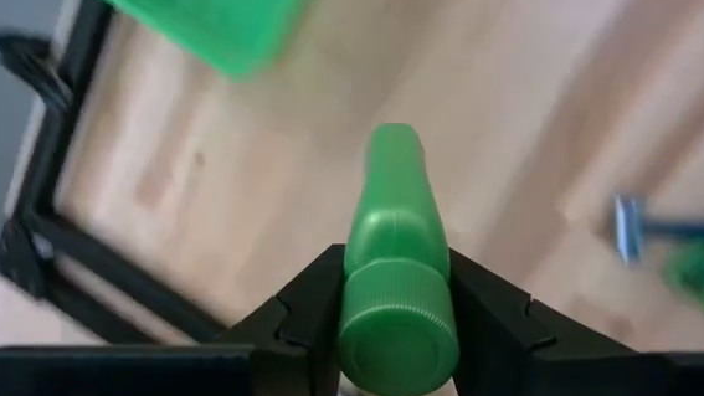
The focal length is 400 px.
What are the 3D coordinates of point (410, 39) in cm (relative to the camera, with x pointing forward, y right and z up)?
(27.7, 4.0, 10.9)

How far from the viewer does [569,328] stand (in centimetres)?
6.4

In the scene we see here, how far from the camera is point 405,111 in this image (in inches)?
11.24

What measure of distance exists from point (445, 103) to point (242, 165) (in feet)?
0.526

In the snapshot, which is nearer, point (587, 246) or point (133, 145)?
point (587, 246)

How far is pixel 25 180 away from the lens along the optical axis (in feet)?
1.136

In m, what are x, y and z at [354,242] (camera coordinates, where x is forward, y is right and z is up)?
(0.088, 0.001, -0.010)

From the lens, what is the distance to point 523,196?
0.279 meters

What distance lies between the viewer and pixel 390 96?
28.6 centimetres

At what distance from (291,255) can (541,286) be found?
18.9cm

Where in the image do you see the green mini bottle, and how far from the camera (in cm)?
[396,242], 8.5 cm

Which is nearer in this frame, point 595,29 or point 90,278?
point 595,29

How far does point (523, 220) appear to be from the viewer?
281mm

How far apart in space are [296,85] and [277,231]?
0.374ft

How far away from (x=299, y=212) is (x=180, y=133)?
116 mm

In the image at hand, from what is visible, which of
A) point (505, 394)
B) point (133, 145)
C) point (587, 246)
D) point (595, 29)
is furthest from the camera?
point (133, 145)

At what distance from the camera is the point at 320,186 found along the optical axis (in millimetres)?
308

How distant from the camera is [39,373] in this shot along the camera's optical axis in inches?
1.37
